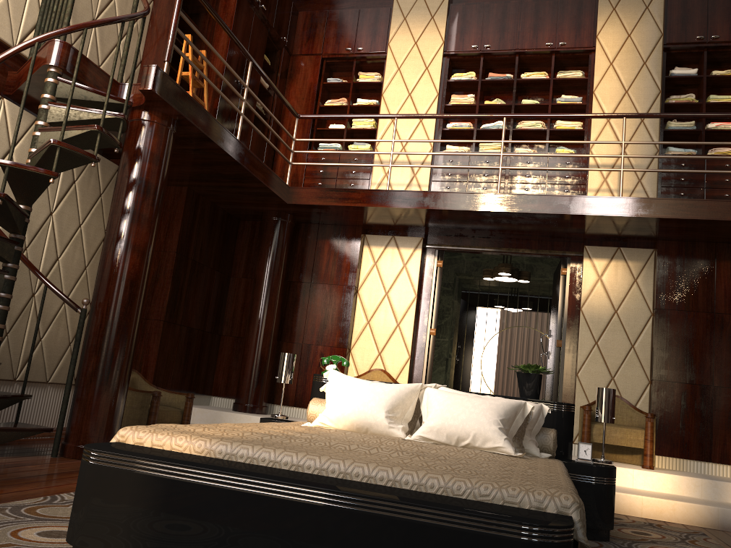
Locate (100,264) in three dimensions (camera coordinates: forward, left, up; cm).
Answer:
(401, 166, 6)

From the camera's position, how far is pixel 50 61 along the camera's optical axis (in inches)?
145

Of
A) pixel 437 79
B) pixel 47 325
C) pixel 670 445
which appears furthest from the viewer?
pixel 437 79

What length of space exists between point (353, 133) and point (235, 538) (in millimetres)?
5771

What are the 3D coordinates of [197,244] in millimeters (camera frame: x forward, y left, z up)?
(5952, 1565, 272)

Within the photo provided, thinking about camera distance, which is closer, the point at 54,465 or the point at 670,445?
the point at 54,465

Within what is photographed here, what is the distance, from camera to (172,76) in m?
5.58

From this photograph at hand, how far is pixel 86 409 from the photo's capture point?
3.80m

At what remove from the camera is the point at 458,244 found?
631cm

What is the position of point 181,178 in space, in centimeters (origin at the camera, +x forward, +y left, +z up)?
(555, 159, 82)

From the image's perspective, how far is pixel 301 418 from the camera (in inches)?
237

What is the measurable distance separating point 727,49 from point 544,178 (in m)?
2.07

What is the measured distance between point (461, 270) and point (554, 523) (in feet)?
20.6

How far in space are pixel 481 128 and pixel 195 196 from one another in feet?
9.68

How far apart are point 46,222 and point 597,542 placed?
4007 millimetres

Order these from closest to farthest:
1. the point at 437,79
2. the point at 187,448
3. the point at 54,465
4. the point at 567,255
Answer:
the point at 187,448, the point at 54,465, the point at 567,255, the point at 437,79

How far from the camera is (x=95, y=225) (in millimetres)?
4972

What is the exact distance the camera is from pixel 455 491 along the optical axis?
1.77m

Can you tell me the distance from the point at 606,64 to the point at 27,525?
602cm

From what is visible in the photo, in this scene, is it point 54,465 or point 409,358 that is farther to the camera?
point 409,358

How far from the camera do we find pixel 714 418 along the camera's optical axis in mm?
5217

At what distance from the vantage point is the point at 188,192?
227 inches

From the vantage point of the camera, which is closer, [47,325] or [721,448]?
[47,325]
